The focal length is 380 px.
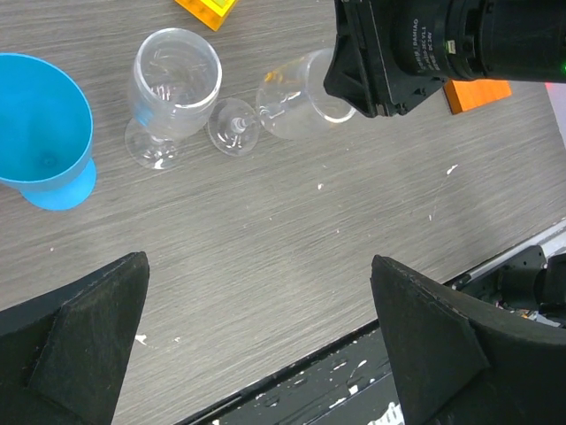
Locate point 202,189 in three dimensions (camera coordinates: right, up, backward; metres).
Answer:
(-0.094, 0.026, -0.437)

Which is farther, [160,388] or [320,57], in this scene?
[160,388]

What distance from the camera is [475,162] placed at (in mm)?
617

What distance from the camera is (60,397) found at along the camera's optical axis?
8.4cm

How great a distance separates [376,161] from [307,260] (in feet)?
0.574

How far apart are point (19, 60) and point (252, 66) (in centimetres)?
28.8

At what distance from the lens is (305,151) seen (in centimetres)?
49.6

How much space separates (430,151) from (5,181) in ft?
1.750

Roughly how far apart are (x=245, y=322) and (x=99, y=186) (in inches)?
8.68

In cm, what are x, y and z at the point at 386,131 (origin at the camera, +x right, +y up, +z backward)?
(14.8, 11.6, -55.3)

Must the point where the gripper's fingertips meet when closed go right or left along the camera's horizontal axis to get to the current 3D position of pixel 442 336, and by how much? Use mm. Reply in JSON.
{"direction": "right", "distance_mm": 48}

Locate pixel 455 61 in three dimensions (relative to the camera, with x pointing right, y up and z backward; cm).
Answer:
(9.2, 8.1, -20.8)

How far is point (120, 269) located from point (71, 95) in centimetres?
19.4

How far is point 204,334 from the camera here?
42.0 centimetres

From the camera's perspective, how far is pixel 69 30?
0.398m

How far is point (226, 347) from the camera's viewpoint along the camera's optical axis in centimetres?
42.8

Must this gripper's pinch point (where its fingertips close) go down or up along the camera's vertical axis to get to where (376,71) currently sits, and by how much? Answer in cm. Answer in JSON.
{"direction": "up", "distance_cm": 10.8}

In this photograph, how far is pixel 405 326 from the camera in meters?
0.115

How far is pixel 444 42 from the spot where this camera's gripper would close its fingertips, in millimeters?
156

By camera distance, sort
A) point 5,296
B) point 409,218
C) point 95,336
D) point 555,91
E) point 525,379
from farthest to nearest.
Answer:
point 555,91 > point 409,218 > point 5,296 > point 95,336 > point 525,379

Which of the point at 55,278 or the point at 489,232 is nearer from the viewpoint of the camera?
the point at 55,278

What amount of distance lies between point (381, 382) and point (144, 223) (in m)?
0.359

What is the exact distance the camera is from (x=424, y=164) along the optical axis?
22.58 inches

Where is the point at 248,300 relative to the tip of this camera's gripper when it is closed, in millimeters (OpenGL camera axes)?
(-30, -84, -295)

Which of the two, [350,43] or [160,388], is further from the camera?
[160,388]

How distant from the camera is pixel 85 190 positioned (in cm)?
38.4

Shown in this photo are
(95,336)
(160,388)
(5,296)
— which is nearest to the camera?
(95,336)
